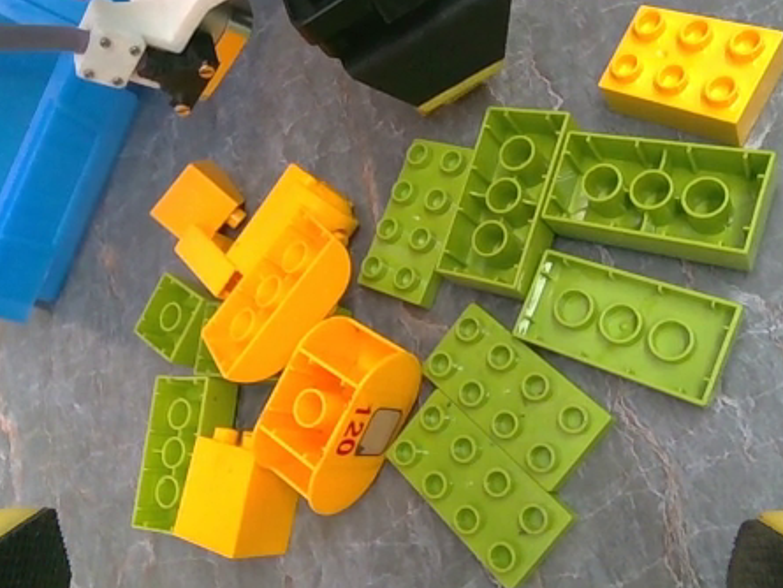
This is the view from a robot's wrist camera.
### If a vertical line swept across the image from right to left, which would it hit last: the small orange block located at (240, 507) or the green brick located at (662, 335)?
The small orange block

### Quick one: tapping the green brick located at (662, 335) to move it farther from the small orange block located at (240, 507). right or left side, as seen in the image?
Left

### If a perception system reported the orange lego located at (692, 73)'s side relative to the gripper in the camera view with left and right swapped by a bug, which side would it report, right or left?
Left

